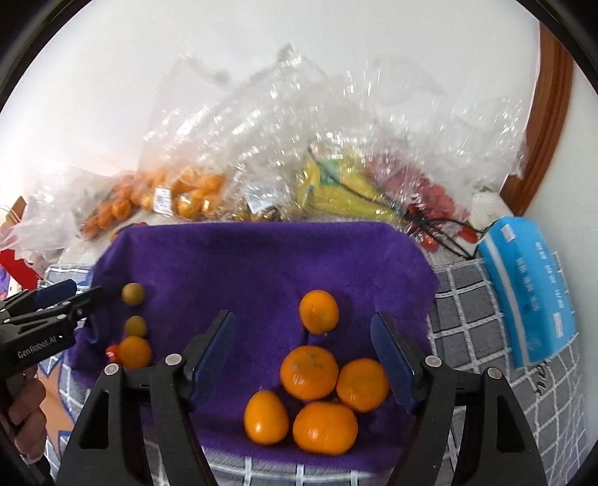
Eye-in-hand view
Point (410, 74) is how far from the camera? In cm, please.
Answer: about 11.8cm
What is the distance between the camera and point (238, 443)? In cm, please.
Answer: about 11.6cm
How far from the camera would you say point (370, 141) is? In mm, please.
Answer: about 205mm
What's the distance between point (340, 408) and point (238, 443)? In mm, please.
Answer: about 77mm
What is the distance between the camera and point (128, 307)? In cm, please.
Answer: about 20.9cm
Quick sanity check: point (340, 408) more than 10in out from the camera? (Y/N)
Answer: N
